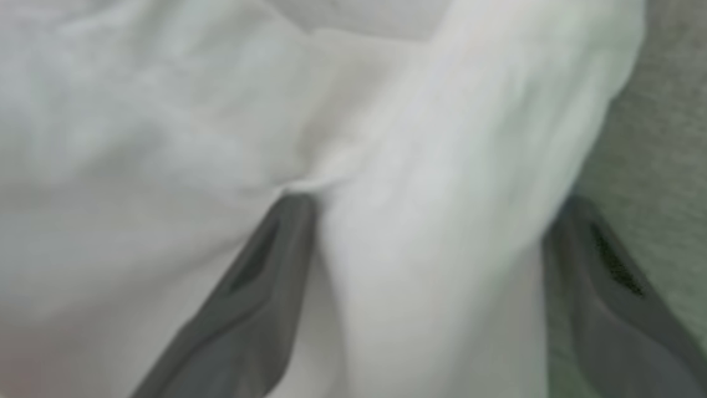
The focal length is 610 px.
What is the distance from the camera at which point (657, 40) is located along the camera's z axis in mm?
87

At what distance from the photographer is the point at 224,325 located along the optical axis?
0.269 feet

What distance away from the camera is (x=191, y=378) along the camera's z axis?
0.076m

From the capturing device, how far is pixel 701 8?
8.6cm

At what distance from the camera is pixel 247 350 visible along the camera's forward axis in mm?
81
